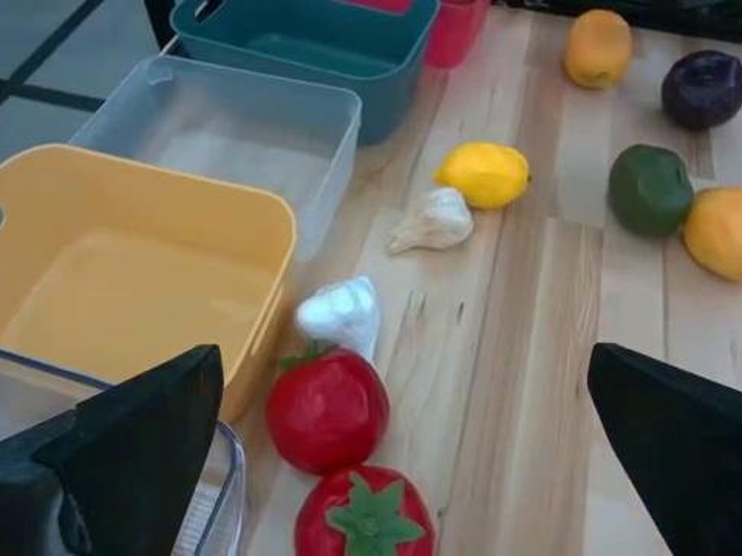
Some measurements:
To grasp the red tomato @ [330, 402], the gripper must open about 6.6cm.
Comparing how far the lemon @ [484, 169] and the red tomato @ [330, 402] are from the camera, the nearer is the red tomato.
